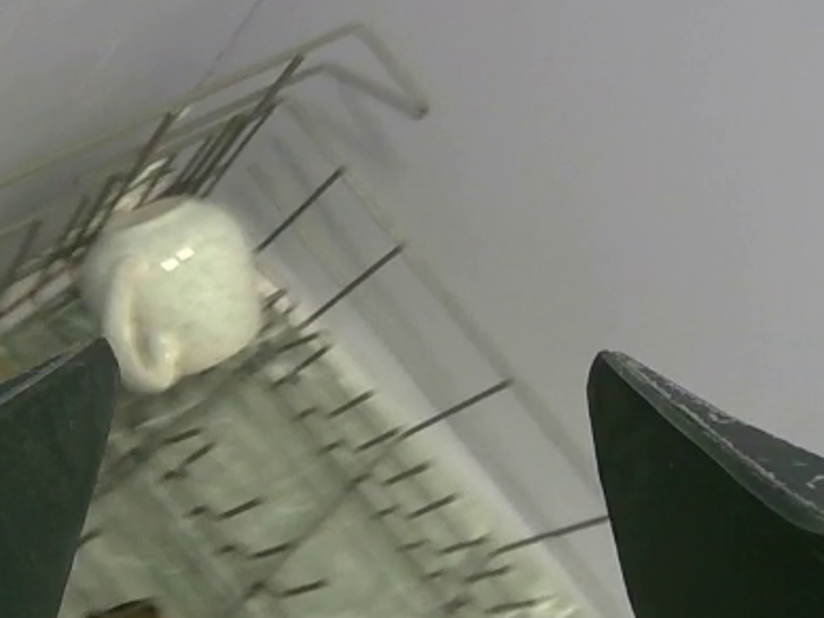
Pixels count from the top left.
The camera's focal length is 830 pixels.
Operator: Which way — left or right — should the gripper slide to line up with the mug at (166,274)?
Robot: Left.
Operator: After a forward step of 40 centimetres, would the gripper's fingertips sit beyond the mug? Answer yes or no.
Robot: Yes.
